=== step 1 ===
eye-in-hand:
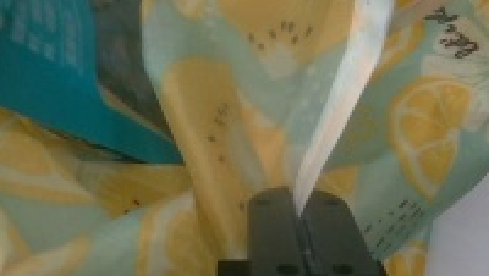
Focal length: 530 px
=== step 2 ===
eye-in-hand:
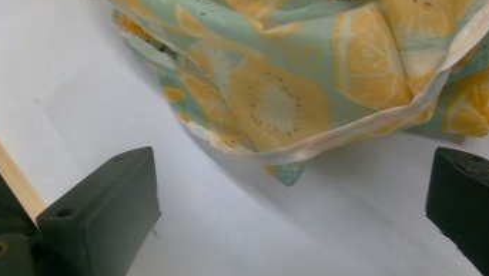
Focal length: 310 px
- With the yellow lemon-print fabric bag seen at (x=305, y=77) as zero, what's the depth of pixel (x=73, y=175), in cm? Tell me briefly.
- 9.5 cm more distance.
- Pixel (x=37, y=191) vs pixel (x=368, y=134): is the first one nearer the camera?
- No
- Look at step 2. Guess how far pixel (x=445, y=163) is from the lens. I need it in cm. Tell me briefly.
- About 8.2 cm from the camera.
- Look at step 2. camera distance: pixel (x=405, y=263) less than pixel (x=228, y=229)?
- Yes
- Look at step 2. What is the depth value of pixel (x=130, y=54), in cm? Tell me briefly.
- Close to 21.4 cm.
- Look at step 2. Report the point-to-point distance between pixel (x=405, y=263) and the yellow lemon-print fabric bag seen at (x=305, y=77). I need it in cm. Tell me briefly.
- They're about 10.6 cm apart.
